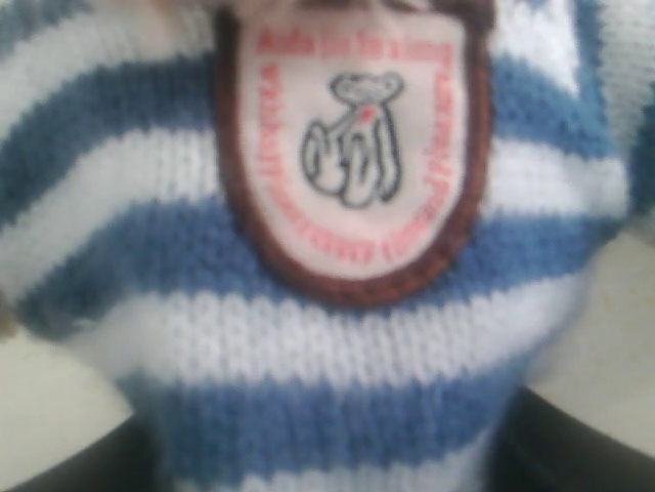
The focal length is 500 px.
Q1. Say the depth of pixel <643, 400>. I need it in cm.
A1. The depth is 22.1 cm.

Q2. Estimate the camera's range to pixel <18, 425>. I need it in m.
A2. Pixel <18, 425> sits about 0.253 m away.

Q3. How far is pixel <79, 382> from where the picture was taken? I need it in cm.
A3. Maybe 25.3 cm.

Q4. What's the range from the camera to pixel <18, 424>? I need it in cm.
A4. 25.3 cm or so.

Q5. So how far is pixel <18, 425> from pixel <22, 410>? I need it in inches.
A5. Around 0.3 in.

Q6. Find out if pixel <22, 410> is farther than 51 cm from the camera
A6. nope

